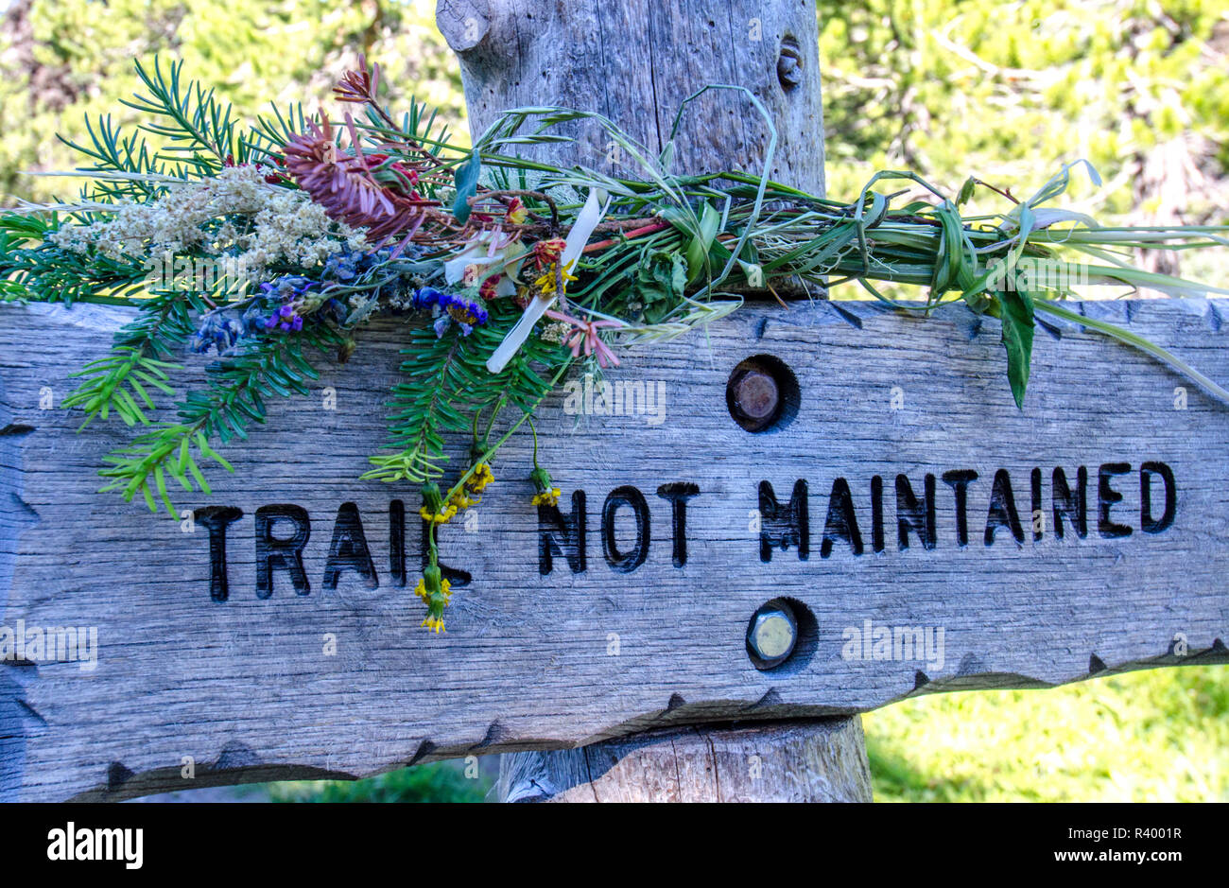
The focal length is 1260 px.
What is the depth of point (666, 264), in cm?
66.5
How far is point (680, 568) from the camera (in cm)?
68.1
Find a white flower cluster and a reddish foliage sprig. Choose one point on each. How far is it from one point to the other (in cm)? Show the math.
White flower cluster: pixel (222, 224), depth ≈ 63.1 cm
Reddish foliage sprig: pixel (357, 186), depth ≈ 56.8 cm
Offset in the image plane ≈ 8.1 cm
Depth offset = 63.1 - 56.8 = 6.3 cm
Total distance = sqrt(offset in the image plane^2 + depth offset^2) = sqrt(8.1^2 + 6.3^2) = 10.3 cm
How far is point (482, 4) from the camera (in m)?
0.721
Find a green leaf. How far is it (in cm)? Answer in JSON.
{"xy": [1016, 339], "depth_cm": 72.7}
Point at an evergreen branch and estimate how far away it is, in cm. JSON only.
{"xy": [214, 418], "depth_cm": 59.6}
